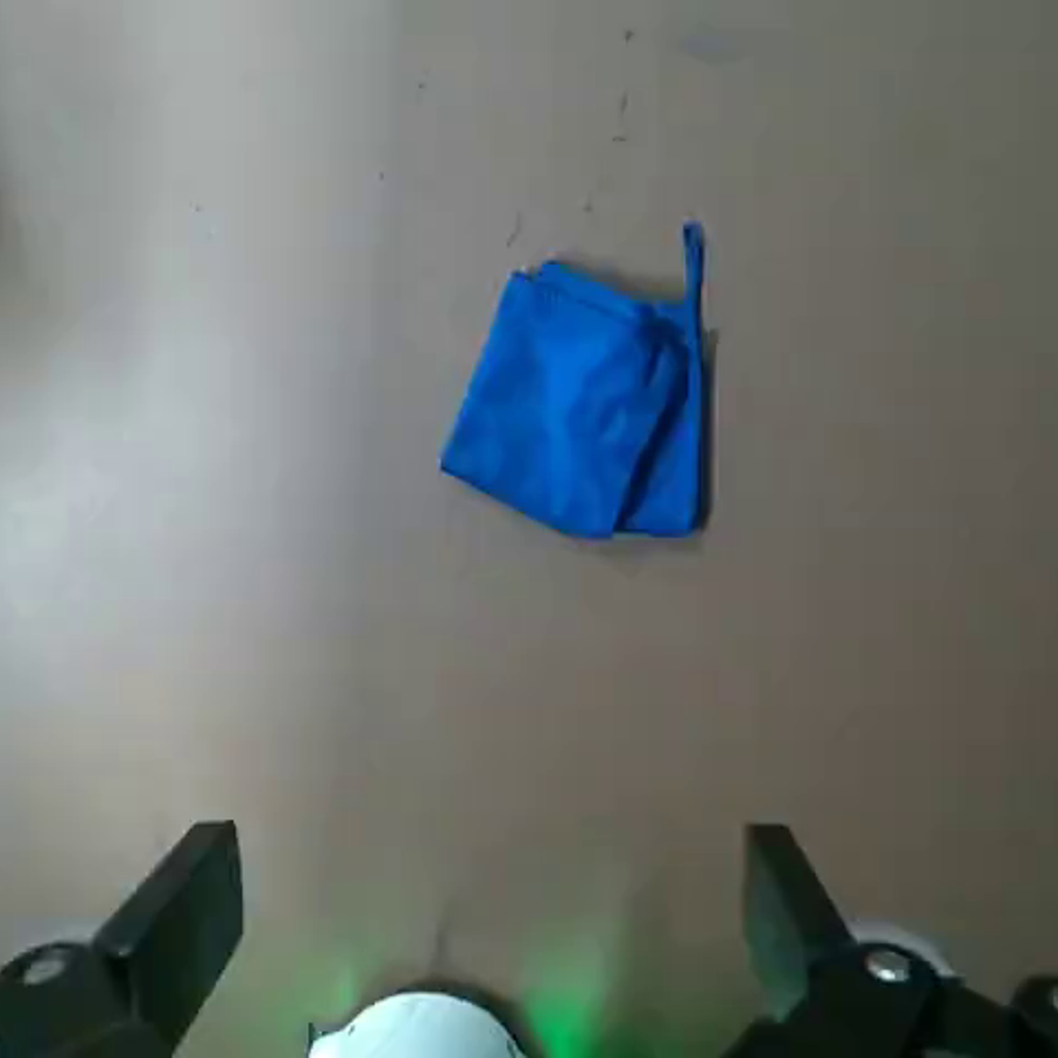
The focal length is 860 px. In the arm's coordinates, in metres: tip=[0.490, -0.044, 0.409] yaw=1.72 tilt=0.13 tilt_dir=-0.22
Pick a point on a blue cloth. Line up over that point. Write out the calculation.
Blue cloth: pixel (587, 408)
Where the gripper would land: (562, 475)
Offset right in the picture ≈ 0.015 m
Offset up in the picture ≈ 0.041 m
Picture right, in the arm's axes = (cos(yaw), sin(yaw)) = (cos(1.72), sin(1.72)) = (-0.149, 0.989)
Picture up, in the arm's axes = (-sin(yaw), cos(yaw)) = (-0.989, -0.149)
Move = offset right × picture right + offset up × picture up = 0.015 × (-0.149, 0.989) + 0.041 × (-0.989, -0.149) = (-0.043, 0.009) m
Goal = tip + move = (0.490, -0.044) + (-0.043, 0.009) = (0.447, -0.035) m
Length of the move = √((-0.043)² + 0.009²) = 0.044 m
Lined up before the move (within 0.02 m)? 0.044 ≥ 0.02, so no
